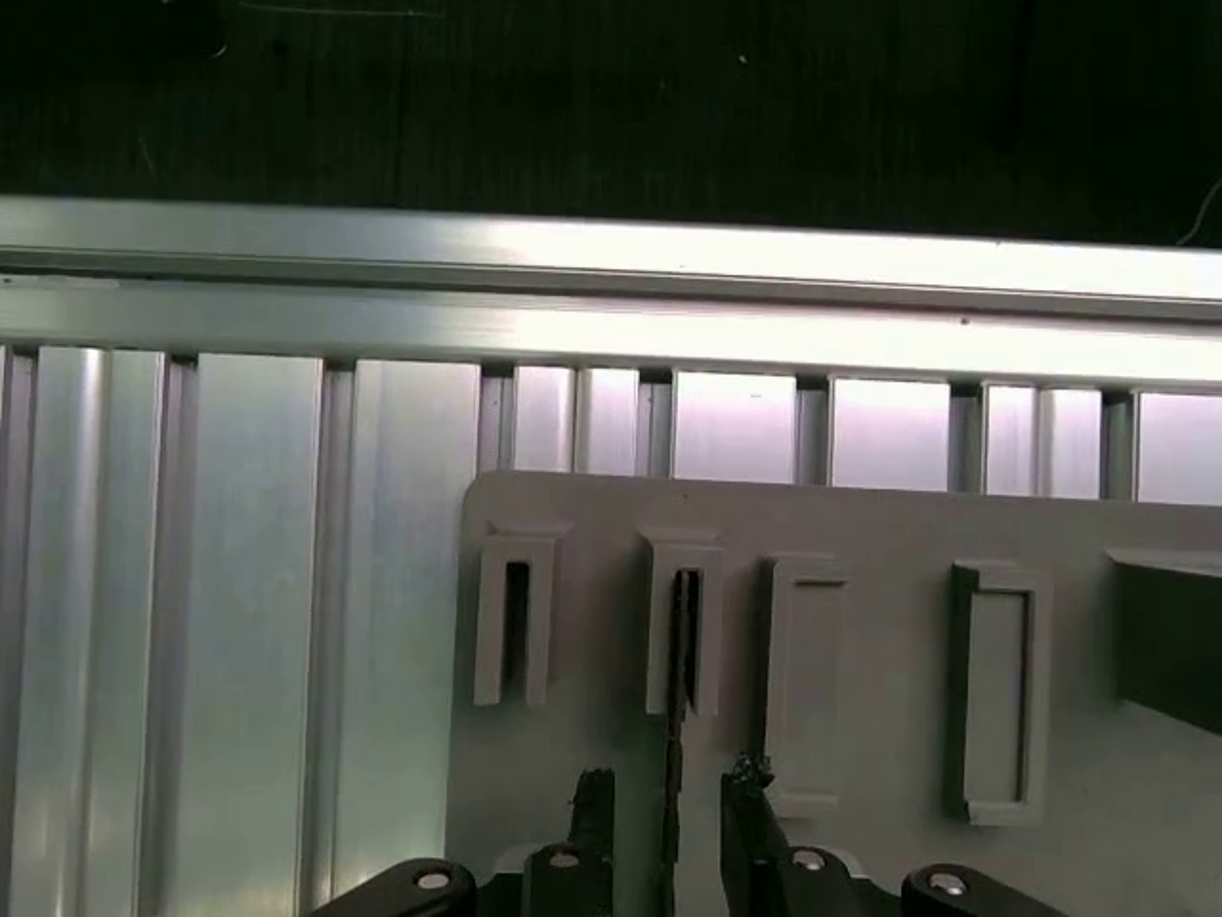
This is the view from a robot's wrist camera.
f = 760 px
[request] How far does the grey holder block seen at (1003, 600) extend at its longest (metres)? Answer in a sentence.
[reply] Measured along its longest side, the grey holder block seen at (1003, 600) is about 0.060 m.
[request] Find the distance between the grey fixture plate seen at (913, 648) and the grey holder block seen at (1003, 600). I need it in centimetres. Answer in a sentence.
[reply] The distance of the grey fixture plate seen at (913, 648) from the grey holder block seen at (1003, 600) is about 2.3 cm.
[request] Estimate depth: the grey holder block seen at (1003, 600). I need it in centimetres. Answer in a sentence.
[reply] From where the picture was taken, the grey holder block seen at (1003, 600) is about 17.5 cm away.
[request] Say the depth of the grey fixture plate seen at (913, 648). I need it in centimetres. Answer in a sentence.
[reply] The grey fixture plate seen at (913, 648) has a depth from the camera of 18.3 cm.
